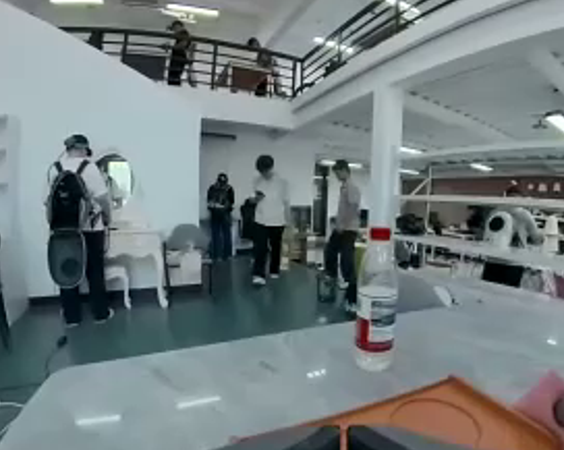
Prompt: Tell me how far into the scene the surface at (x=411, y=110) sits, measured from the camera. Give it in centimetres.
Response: Looks like 384.5cm.

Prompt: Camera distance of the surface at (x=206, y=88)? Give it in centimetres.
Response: Close to 476.9cm.

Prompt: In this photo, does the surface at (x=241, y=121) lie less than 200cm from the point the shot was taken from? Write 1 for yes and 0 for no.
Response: 0

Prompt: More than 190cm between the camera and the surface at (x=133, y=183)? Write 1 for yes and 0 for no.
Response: 1

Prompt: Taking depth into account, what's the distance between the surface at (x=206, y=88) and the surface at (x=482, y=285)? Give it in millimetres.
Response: ~4618mm

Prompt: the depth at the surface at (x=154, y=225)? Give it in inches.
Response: The camera is 130.1in from the surface at (x=154, y=225).

